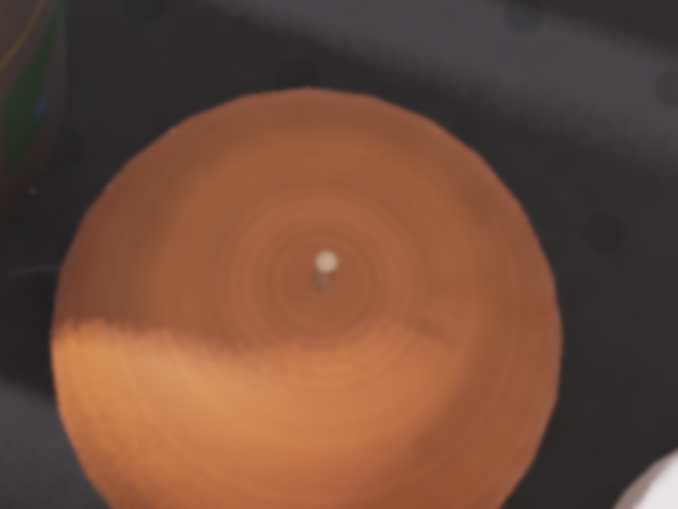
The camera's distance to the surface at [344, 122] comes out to 45.3 cm.
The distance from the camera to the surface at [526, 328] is 45.1 cm.
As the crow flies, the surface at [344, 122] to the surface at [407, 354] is 3.6 cm.
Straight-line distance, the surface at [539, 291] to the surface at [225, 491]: 5.2 cm.
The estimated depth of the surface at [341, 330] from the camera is 43.7 cm.
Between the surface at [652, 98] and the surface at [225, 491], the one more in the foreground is the surface at [225, 491].
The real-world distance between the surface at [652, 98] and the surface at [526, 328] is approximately 7.9 cm.
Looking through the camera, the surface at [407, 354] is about 43.8 cm away.
